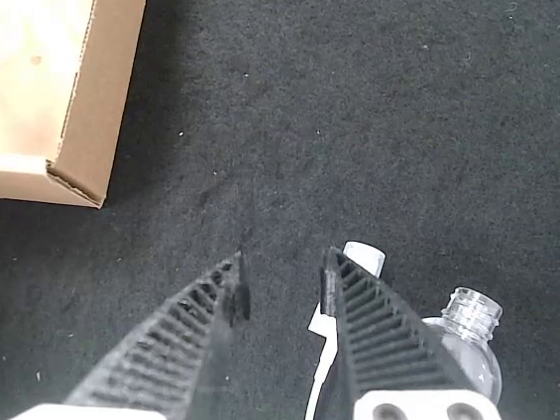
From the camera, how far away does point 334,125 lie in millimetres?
226

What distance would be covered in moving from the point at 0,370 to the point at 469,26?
0.28 meters

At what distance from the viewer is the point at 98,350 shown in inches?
8.01

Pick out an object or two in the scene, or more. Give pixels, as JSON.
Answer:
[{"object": "uncapped bottle", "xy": [467, 339]}]

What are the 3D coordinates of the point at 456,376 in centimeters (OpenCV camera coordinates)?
(3.3, 3.2, 8.5)

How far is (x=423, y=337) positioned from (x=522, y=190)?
14.9 cm

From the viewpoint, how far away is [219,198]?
21.9 cm

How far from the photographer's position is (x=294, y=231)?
0.21 metres

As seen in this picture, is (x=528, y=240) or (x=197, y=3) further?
(x=197, y=3)

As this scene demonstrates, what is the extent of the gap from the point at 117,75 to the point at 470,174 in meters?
0.18

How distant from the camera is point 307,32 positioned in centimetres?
24.0

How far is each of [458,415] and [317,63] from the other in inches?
7.66

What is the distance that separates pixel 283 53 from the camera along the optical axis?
238 mm

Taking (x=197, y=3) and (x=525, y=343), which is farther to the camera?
(x=197, y=3)

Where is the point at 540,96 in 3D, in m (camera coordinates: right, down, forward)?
(0.129, -0.056, 0.223)

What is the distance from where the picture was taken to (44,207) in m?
0.22

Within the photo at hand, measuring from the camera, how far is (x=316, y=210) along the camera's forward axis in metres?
0.21
